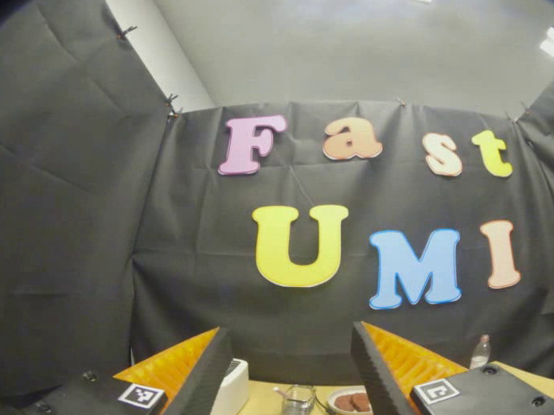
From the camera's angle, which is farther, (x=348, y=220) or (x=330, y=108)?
(x=330, y=108)

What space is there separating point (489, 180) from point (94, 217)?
166.2cm

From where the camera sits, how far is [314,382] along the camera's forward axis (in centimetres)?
71.1

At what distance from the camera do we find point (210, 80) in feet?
7.304

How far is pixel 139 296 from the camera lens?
0.882 m

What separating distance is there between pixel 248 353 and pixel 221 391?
1.160 ft

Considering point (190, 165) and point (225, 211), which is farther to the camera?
point (190, 165)

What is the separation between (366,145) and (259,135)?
498 mm

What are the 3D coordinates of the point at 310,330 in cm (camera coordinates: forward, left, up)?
(78.6, -11.2, -48.4)

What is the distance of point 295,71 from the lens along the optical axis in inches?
81.71

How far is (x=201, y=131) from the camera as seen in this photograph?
1233 millimetres

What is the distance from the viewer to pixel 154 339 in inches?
32.26

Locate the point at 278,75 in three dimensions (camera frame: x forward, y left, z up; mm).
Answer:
(2129, -8, 1435)

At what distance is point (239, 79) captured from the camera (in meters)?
2.197

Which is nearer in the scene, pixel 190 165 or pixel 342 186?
pixel 342 186

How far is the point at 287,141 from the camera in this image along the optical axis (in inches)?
43.97

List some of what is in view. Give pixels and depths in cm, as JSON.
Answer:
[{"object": "pale grey ceiling", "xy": [332, 48], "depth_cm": 175.1}, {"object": "bench", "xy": [260, 405], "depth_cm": 55.4}]

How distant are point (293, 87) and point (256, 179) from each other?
68.68 inches
